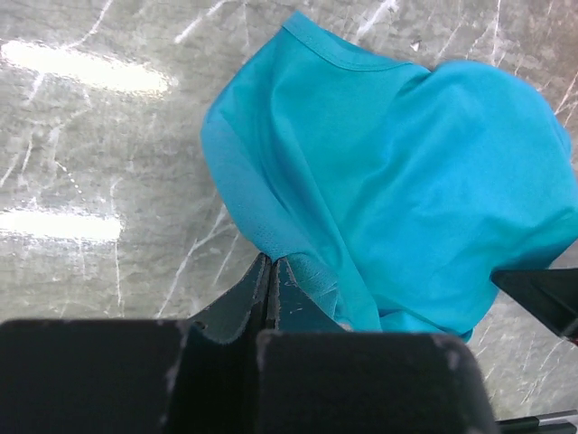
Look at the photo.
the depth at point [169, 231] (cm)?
The camera is 27.2 centimetres from point [169, 231].
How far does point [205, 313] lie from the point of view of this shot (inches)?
Estimated at 3.4 inches.
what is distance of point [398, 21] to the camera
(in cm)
Estimated at 29.0 centimetres.
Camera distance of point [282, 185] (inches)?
Roughly 10.6 inches.
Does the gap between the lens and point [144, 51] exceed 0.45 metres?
no
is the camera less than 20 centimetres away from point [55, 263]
no
